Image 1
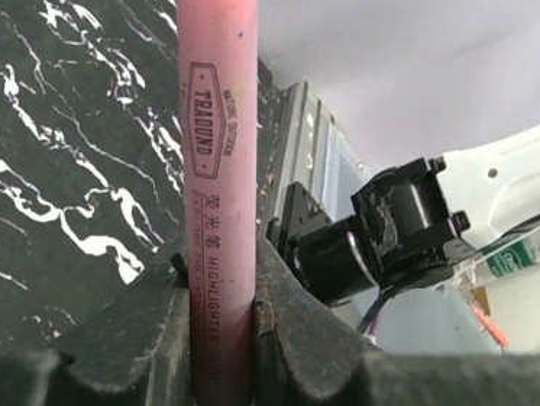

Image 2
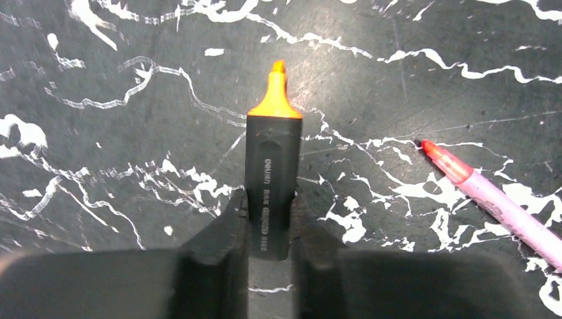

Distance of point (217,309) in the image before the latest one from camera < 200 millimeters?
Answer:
Yep.
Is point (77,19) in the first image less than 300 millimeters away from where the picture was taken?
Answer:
Nope.
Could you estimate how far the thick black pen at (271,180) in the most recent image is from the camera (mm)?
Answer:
Somewhere near 127 millimeters.
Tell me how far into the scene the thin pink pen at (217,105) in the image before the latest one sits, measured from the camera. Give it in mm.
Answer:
Somewhere near 87 millimeters.
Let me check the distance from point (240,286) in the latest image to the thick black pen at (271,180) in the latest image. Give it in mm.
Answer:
It's about 45 millimeters.
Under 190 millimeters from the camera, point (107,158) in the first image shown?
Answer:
Nope.
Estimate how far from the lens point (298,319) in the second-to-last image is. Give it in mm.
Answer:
About 92 millimeters.
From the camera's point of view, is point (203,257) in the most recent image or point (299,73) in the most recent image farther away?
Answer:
The farther one is point (299,73) in the most recent image.
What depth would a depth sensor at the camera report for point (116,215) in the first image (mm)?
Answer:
Depth: 383 millimeters.
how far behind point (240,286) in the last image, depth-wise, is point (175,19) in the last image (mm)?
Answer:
Depth difference is 50 millimeters.
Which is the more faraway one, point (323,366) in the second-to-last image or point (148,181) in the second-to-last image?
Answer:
Farther: point (148,181) in the second-to-last image
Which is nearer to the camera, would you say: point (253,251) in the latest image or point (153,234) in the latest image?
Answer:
point (253,251) in the latest image
